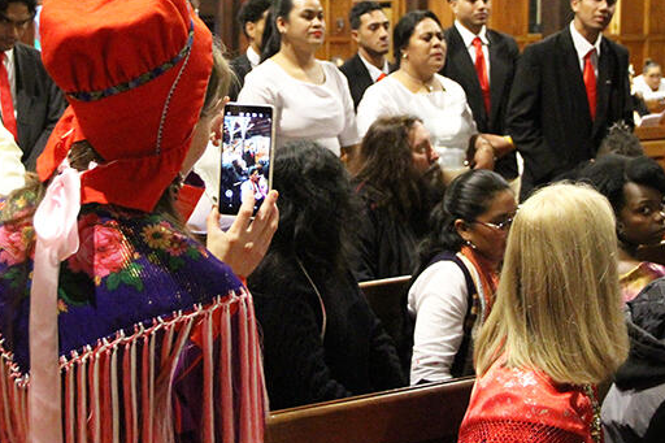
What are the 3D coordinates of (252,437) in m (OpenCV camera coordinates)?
(-0.10, 0.26, 1.31)

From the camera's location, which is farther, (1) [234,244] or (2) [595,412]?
(2) [595,412]

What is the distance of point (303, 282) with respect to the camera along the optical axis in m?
2.33

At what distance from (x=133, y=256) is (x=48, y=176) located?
0.50 ft

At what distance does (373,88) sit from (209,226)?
9.25ft

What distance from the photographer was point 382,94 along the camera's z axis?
436 centimetres

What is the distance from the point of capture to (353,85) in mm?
5308

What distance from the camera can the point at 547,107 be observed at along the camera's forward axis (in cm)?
450

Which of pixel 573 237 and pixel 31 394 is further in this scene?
pixel 573 237

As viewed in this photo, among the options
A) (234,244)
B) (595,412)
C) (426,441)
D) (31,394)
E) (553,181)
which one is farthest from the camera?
(553,181)

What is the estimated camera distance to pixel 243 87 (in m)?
4.13

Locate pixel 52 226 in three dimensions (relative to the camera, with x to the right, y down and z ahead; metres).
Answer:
(-0.31, 0.01, 1.19)

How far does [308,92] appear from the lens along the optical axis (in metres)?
4.08

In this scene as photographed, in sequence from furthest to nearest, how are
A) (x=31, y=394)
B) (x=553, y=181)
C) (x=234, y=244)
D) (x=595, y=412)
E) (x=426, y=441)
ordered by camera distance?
(x=553, y=181), (x=426, y=441), (x=595, y=412), (x=234, y=244), (x=31, y=394)

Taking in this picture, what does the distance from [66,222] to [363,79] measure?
4231mm

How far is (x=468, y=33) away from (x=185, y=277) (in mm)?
4388

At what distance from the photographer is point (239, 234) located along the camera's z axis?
1556 mm

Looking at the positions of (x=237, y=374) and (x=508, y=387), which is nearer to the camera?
(x=237, y=374)

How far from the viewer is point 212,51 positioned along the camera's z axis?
1.35 meters

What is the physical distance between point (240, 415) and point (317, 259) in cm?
105

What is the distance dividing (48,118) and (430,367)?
2.26 m

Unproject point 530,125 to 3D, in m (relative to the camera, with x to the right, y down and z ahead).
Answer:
(0.85, -0.41, 4.53)

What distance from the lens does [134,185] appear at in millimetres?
1282
